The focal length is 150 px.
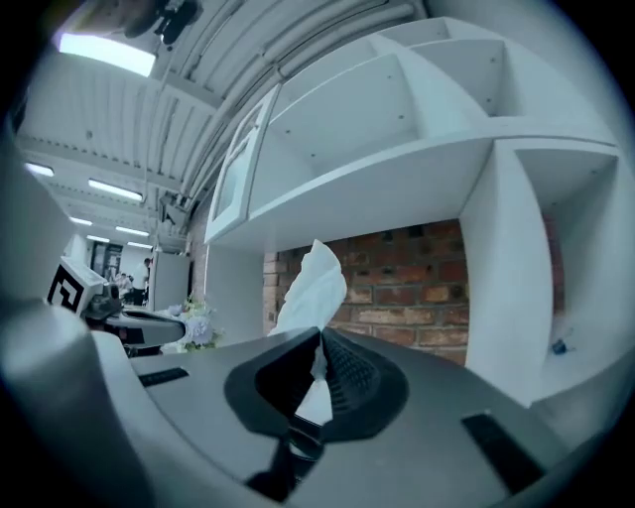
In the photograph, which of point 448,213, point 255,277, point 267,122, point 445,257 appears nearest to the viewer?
point 448,213

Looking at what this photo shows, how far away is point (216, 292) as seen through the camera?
452 millimetres

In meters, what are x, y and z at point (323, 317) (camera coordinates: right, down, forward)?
(0.003, 0.051, 0.116)

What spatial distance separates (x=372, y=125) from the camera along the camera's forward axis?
0.348 meters

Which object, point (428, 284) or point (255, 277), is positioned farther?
point (255, 277)

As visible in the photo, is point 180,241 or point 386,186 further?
point 180,241

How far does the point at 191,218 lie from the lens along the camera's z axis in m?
2.770

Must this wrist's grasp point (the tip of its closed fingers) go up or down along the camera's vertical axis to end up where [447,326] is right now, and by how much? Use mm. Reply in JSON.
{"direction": "down", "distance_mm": 128}

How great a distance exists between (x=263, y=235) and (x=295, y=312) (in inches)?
12.63

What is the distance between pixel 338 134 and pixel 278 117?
18.8 cm

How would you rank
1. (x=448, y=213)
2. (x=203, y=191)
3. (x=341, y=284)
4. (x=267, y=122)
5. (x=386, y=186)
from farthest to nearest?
1. (x=203, y=191)
2. (x=267, y=122)
3. (x=448, y=213)
4. (x=386, y=186)
5. (x=341, y=284)

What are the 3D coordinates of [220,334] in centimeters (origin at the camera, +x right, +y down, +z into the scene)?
(-24.2, 19.6, 30.2)

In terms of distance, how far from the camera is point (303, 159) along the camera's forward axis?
473 millimetres

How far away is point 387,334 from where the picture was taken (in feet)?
1.218

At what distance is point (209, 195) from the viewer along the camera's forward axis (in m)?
1.895

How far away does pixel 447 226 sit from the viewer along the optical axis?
317 millimetres

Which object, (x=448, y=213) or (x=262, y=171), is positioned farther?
(x=262, y=171)

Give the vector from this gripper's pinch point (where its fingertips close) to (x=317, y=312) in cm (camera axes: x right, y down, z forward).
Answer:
(0.6, -0.6, 1.2)

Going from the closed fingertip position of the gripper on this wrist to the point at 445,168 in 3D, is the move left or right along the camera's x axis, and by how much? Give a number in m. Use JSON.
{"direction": "right", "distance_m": 0.161}

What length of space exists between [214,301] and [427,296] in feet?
2.130

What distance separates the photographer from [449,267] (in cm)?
30.6

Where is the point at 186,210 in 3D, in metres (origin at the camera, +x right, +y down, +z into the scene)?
(-2.736, -0.906, 2.397)

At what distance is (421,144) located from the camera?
0.385 ft

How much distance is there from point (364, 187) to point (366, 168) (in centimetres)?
3.8

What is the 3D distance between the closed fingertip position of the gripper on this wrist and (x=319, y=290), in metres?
0.030

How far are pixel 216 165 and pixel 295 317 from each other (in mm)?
2117

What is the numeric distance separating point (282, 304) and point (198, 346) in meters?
0.396
